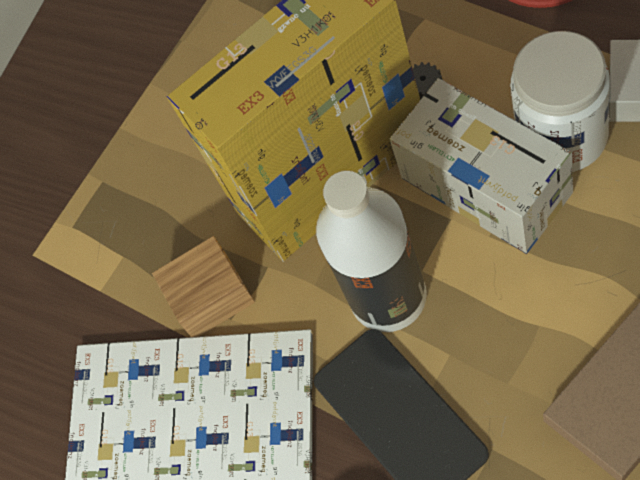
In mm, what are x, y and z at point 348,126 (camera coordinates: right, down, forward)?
(22, -89, 960)

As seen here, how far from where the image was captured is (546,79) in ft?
3.081

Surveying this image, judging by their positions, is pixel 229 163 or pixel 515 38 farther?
pixel 515 38

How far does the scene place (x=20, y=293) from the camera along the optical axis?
1083 millimetres

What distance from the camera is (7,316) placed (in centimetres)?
107.6

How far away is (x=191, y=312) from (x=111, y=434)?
120mm

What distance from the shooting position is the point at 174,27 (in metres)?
1.169

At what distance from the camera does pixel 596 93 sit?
93.0cm

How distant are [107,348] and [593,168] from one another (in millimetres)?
436

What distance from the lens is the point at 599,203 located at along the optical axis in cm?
100.6

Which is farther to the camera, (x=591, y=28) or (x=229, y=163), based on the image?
(x=591, y=28)

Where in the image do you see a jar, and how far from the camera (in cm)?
[564, 93], 93.1 cm

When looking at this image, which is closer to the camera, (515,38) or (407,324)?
(407,324)

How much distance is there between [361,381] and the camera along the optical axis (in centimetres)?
97.6

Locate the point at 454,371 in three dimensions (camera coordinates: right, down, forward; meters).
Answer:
(0.107, 0.105, 0.973)

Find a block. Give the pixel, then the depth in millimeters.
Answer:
[202,288], 1000 millimeters

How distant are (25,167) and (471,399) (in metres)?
0.473

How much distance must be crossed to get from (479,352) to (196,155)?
1.045ft

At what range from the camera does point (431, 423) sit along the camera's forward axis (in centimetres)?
95.1
